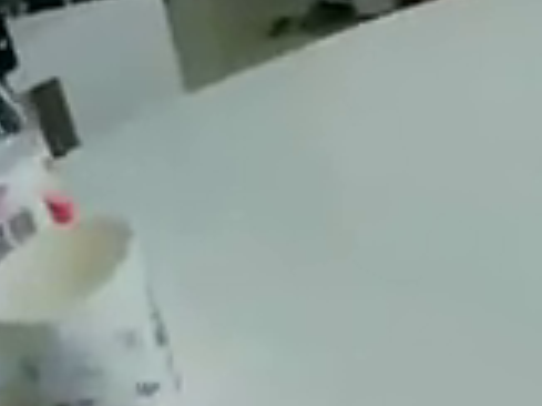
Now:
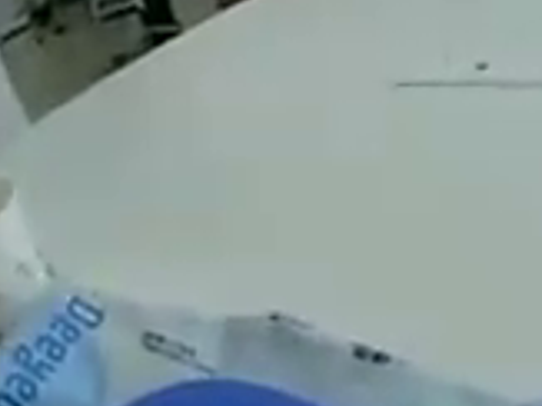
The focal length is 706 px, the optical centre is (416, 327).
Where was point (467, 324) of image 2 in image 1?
out of view
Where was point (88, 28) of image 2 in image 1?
out of view
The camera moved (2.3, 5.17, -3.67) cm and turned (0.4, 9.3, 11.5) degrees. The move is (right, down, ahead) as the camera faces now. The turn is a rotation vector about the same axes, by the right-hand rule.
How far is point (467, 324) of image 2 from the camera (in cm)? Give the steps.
In image 1: out of view, so can't triangulate
Depth by eye ≈ 24.6 cm
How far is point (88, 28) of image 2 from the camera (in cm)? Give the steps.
In image 1: out of view, so can't triangulate
Depth by eye ≈ 415.2 cm
